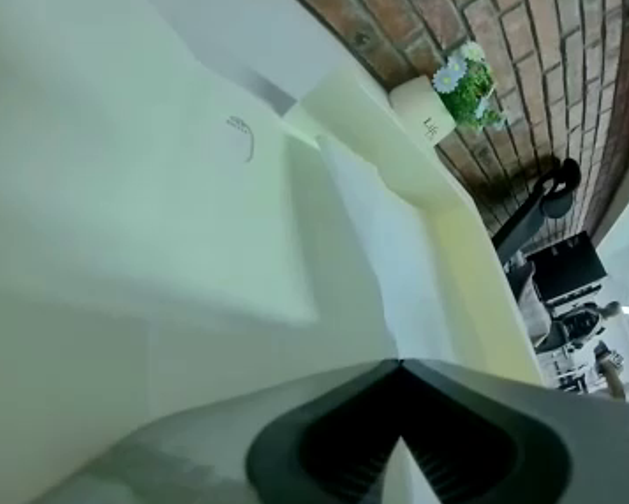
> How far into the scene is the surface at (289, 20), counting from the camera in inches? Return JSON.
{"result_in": 9.5}
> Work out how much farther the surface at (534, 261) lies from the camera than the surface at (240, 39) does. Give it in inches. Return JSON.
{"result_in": 45.7}
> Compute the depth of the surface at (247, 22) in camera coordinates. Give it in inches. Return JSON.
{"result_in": 7.2}
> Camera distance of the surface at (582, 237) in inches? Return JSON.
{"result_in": 43.3}
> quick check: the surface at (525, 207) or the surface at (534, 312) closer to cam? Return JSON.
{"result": "surface at (525, 207)"}
